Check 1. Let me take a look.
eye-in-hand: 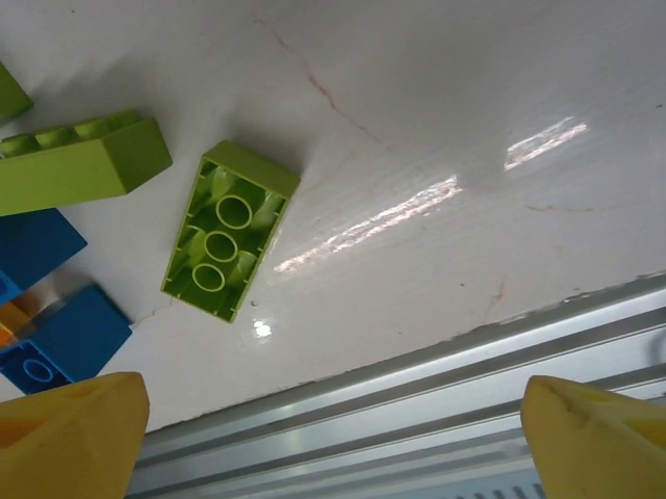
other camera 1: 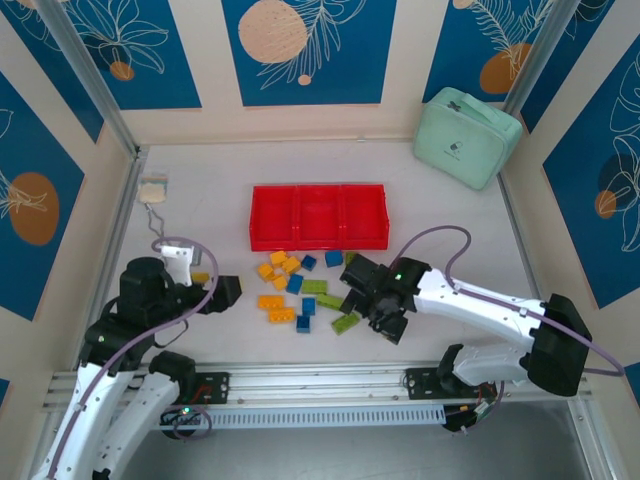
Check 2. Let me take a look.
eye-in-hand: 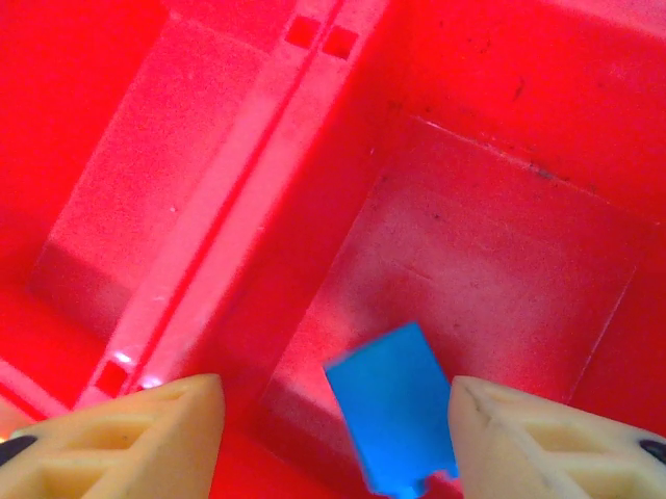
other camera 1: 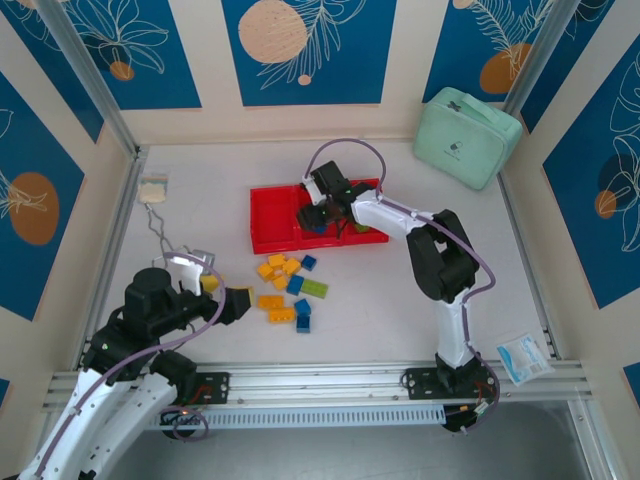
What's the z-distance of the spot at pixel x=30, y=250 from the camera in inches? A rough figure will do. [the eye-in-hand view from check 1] 6 inches
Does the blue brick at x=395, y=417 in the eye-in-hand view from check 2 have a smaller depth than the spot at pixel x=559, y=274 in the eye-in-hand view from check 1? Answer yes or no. yes
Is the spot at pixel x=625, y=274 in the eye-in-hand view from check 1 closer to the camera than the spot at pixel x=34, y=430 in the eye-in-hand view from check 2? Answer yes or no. no
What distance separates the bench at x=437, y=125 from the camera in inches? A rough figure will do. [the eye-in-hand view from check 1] 5 inches
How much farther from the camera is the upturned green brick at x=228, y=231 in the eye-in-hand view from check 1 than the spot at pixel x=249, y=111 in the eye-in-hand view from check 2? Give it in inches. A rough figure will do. 2 inches
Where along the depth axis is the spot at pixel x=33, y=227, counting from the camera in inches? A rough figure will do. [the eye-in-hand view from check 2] 7 inches
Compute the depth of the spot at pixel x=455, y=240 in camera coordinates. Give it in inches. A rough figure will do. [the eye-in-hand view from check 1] 6 inches
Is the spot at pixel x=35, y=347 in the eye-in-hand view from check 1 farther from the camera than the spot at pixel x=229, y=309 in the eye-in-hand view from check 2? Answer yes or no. yes
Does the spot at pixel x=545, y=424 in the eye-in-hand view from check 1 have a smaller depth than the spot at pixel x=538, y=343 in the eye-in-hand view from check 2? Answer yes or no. yes
